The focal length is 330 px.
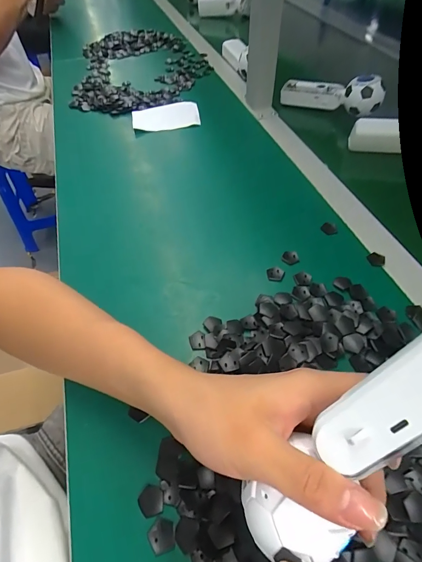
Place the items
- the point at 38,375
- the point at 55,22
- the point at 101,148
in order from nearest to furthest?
the point at 101,148, the point at 38,375, the point at 55,22

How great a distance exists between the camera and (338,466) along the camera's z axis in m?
0.149

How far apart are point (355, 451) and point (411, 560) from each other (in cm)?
13.8

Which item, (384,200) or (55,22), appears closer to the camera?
(384,200)

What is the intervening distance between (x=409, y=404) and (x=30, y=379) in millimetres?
938

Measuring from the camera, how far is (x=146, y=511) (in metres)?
0.236

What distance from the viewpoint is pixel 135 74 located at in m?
0.698

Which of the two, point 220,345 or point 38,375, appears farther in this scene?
point 38,375

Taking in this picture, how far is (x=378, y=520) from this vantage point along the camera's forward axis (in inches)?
5.31

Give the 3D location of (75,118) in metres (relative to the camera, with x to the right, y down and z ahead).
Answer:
(-0.252, -0.302, 0.607)

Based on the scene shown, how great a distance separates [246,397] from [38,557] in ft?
1.000

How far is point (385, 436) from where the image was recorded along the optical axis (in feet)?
0.459

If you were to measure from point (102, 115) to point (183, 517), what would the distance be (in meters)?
0.630

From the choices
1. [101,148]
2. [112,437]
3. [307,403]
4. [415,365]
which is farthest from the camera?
[101,148]

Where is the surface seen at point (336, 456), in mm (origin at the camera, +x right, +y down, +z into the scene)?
(58, 81, 150)

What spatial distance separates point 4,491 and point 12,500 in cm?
1.3

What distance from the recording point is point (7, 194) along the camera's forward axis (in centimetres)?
132.2

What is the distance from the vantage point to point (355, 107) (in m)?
0.556

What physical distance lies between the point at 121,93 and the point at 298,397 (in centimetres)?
66.6

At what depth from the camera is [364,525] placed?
135mm

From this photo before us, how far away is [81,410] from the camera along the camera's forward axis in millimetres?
275

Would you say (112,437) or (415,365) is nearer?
(415,365)

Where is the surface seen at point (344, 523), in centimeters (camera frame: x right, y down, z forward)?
(5.7, 10.3, 13.8)
